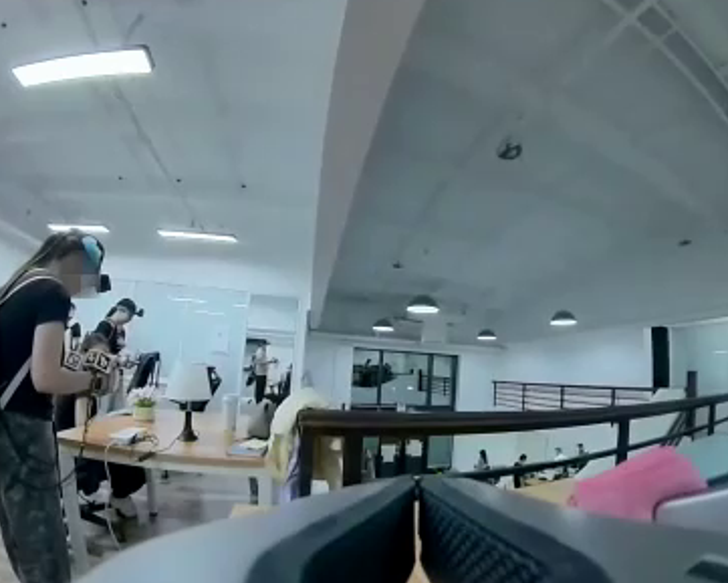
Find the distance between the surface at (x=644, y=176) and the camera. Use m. 2.478
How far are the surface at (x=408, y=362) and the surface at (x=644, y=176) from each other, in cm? 501.7
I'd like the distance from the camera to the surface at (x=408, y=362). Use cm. 601.3
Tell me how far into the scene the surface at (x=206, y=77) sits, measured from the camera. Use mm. 2494
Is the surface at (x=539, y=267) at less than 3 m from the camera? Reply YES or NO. NO
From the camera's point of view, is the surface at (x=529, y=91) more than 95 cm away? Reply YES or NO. YES
